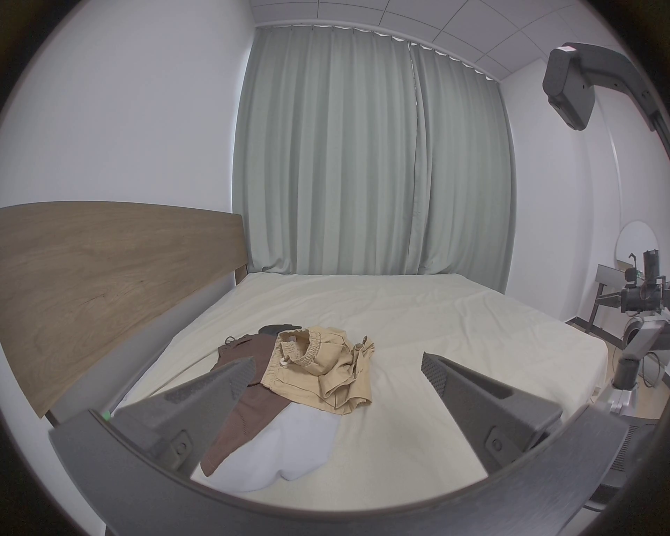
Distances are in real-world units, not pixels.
Operator: Measure the straight-line distance from the spot at pixel (361,159) to the spot at pixel (412,153). Round it.
Robot: 48 cm.
Operator: closer one? the spot at pixel (293,147) / the spot at pixel (224,245)
Robot: The spot at pixel (224,245).
Operator: Between the spot at pixel (293,147) and the spot at pixel (224,245), what's the distance? Round it.
Robot: 91 cm.
